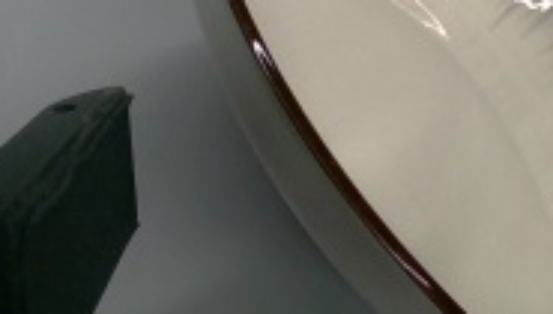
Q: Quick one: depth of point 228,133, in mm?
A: 190mm.
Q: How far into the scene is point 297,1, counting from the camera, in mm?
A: 182mm.
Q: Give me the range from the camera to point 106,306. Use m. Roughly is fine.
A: 0.16m.
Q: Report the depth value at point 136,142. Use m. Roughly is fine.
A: 0.18m.
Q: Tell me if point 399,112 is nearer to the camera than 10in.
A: Yes.
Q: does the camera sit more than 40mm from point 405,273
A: Yes.
